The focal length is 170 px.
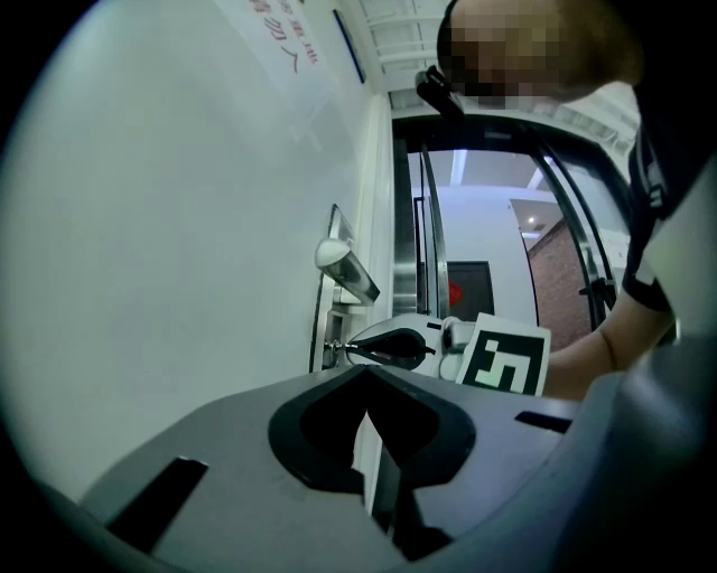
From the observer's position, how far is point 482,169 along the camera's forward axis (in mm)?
2974

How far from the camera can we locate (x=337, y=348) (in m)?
0.22

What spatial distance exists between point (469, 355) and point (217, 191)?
21.7 cm

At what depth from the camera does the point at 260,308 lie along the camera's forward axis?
0.12 metres

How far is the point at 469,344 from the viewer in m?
0.12

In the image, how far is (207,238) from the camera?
0.262 feet

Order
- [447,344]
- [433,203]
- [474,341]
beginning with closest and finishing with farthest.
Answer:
1. [474,341]
2. [447,344]
3. [433,203]

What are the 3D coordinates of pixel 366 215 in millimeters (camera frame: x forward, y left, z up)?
(316, -13, 137)

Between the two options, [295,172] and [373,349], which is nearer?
[295,172]

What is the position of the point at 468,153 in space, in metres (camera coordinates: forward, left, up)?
(2.932, -2.515, 3.054)

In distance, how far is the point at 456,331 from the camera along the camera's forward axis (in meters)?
0.13

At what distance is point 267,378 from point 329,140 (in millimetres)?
312

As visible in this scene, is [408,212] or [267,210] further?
[408,212]

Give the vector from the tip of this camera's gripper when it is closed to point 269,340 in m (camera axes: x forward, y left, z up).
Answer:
(0.017, 0.084, 0.007)

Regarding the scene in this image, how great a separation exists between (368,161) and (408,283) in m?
0.52

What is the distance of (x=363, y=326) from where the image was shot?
26.3 centimetres

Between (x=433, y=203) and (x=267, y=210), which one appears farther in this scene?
(x=433, y=203)

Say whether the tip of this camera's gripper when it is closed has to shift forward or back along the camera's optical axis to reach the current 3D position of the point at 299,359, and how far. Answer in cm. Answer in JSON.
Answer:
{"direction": "forward", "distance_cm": 5.2}

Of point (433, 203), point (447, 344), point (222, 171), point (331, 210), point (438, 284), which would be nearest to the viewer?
point (222, 171)

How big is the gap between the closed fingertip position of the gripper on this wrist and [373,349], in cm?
8.8

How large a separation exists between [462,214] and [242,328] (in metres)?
4.47

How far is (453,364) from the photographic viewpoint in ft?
0.44

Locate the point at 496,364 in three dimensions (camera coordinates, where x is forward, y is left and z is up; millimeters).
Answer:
(100, -102, -60)

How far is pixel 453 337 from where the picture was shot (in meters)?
0.13

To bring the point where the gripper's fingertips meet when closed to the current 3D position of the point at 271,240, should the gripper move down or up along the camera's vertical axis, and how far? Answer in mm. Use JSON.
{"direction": "up", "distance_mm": 91}

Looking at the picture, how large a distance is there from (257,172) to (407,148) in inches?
47.83

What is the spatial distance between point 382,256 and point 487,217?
14.507 feet
